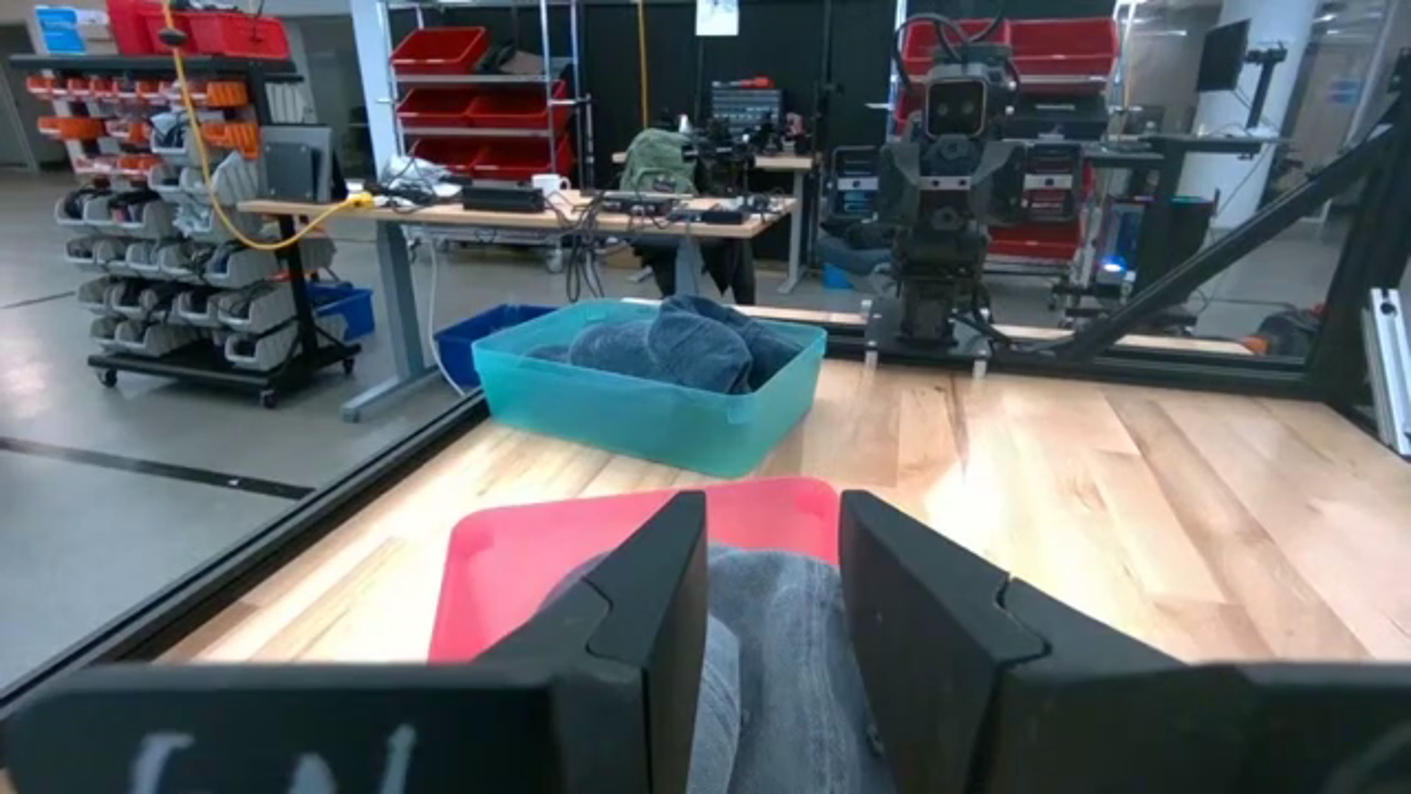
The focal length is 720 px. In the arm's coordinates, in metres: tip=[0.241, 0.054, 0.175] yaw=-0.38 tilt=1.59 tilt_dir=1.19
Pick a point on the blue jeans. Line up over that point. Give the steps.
Blue jeans: pixel (770, 649)
Going straight down, the gripper lands: below the image
Error right in the image ≈ 0.008 m
Error up in the image ≈ 0.084 m
Image right, in the arm's axes = (cos(yaw), sin(yaw)) = (cos(-0.38), sin(-0.38)) = (0.929, -0.371)
Image up, in the arm's axes = (-sin(yaw), cos(yaw)) = (0.371, 0.929)
Move = error right × image right + error up × image up = 0.008 × (0.929, -0.371) + 0.084 × (0.371, 0.929) = (0.039, 0.075) m
Goal = tip + move = (0.241, 0.054) + (0.039, 0.075) = (0.280, 0.129) m
Distance to move = √(0.039² + 0.075²) = 0.085 m
Lined up to begin with (within 0.02 m)? 0.085 ≥ 0.02, so no
